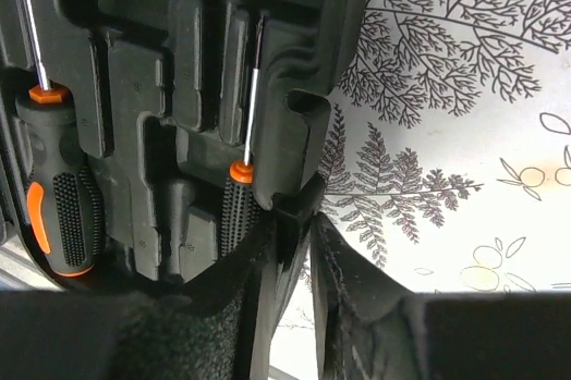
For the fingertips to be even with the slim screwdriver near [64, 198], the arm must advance 0.027 metres.
